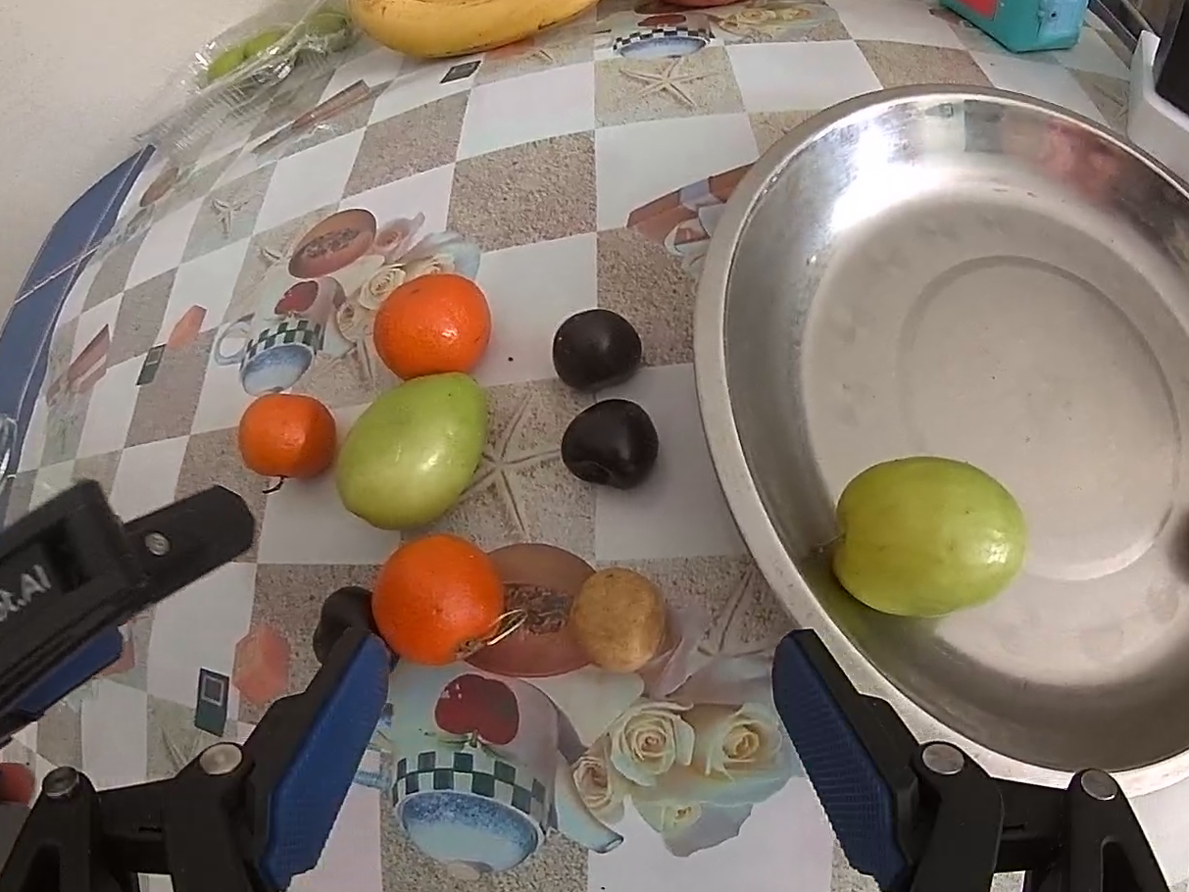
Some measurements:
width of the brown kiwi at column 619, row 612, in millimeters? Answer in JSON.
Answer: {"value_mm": 24}
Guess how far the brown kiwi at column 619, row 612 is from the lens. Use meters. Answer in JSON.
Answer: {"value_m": 0.145}
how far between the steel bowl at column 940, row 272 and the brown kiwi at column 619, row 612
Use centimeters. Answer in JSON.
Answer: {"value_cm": 15.7}
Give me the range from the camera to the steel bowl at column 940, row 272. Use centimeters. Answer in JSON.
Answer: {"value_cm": 17.1}
